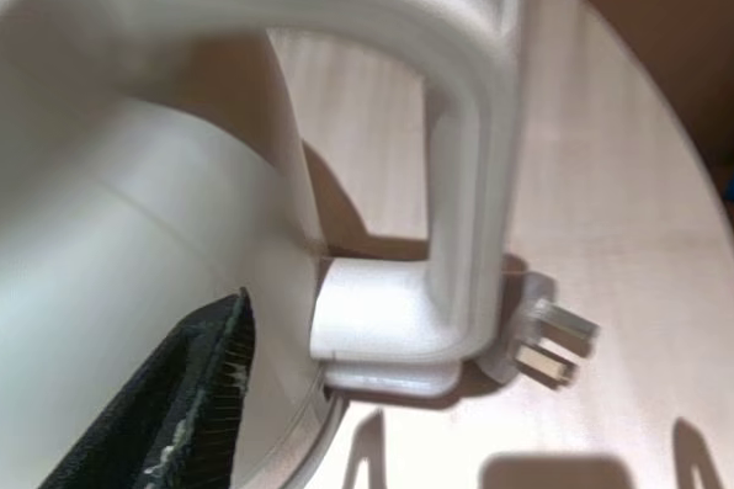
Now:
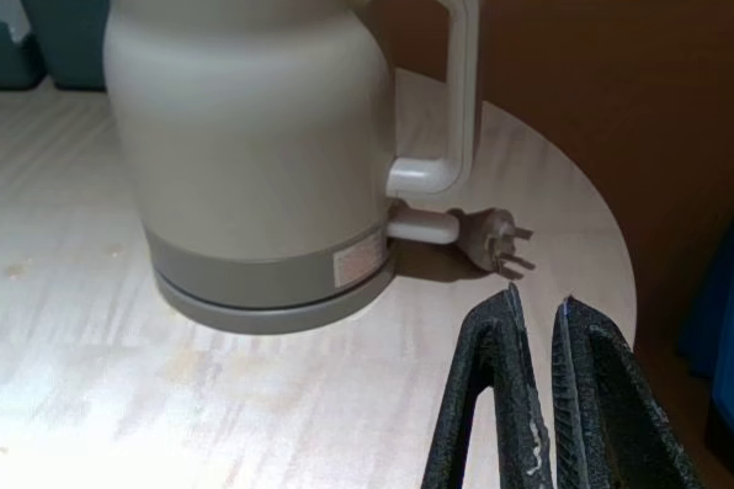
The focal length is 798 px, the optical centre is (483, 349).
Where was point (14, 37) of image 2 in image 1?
out of view
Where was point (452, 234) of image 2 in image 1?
[455, 382]
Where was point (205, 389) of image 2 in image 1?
out of view
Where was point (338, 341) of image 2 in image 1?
out of view
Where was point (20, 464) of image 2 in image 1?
out of view
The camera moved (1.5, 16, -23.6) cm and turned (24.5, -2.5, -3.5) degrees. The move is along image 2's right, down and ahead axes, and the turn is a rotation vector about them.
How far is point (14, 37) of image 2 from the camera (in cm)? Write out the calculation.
In image 1: out of view, so can't triangulate
Estimated depth ≈ 59.7 cm
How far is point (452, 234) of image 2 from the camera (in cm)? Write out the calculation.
In image 1: (455, 382)
Lens distortion: small
With the camera's turn undone = (455, 382) rotated by (-24.5, 2.5, 3.5) degrees = (476, 752)
Shift in y = 752 - 234 = 518 px
Pixels from centre = 752 - 349 = 403 px
Depth = (focal length × move down - pixels from centre × move ahead) / shift = (798 × 16 - 403 × (-23.6)) / 518 = (12768 - (-9510.8)) / 518 = 22278.8 / 518 = 43.0 cm
